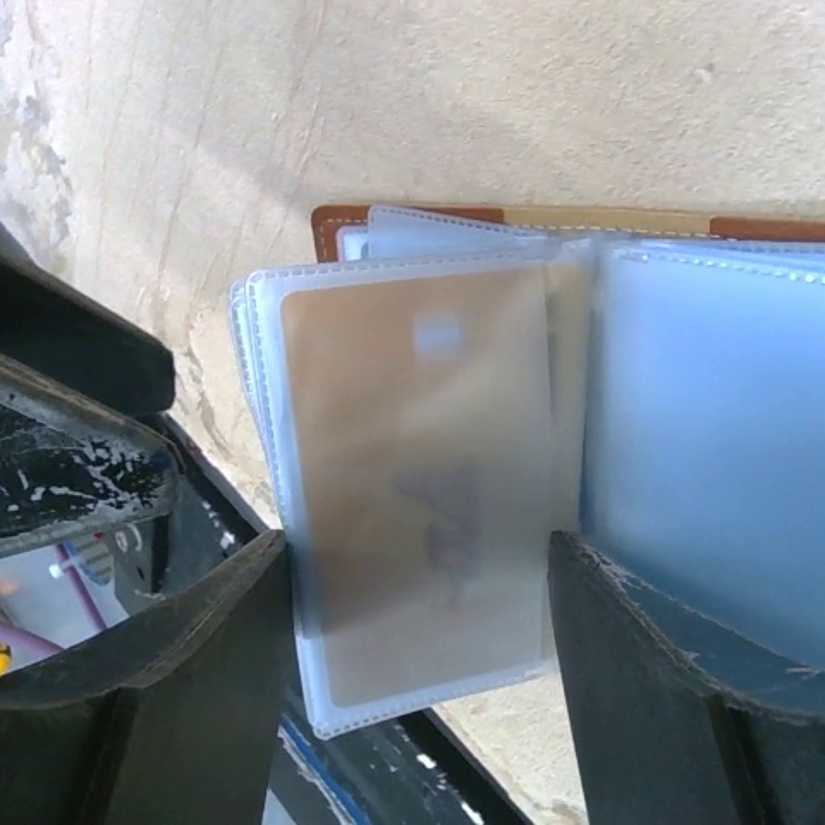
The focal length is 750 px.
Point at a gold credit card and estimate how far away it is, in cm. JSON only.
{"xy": [413, 353], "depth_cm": 12.8}
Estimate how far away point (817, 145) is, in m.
0.11
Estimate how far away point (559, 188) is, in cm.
13.9
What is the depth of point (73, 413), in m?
0.11
